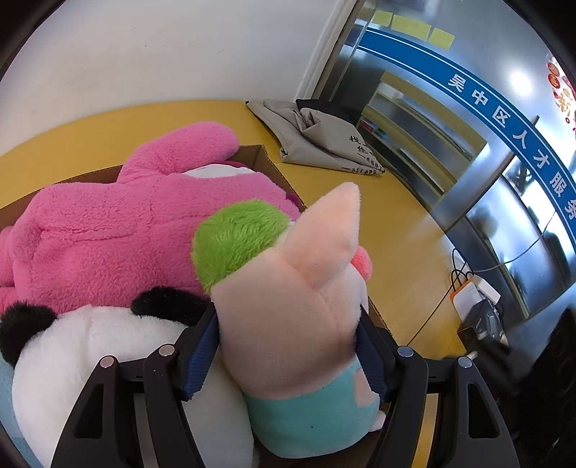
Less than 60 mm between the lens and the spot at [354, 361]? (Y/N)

N

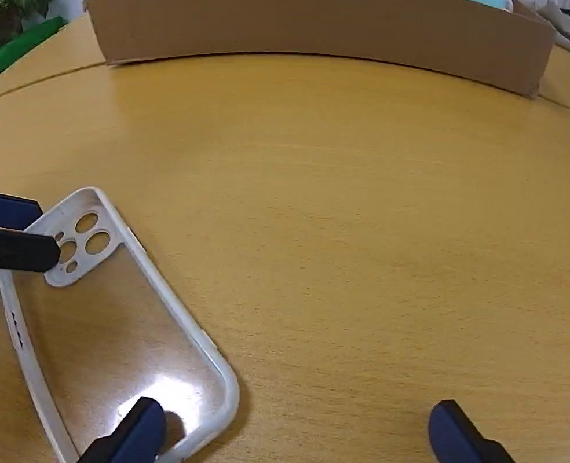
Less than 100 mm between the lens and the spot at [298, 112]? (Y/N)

N

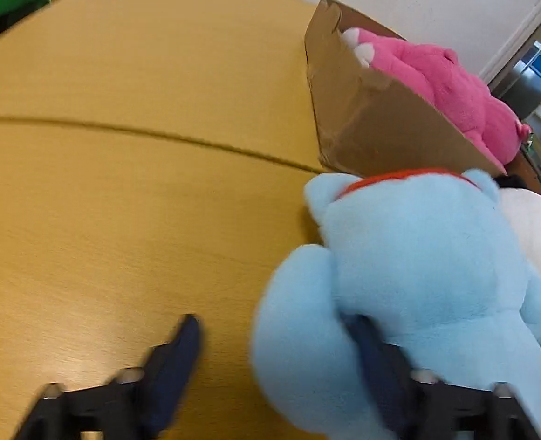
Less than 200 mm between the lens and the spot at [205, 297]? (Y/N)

Y

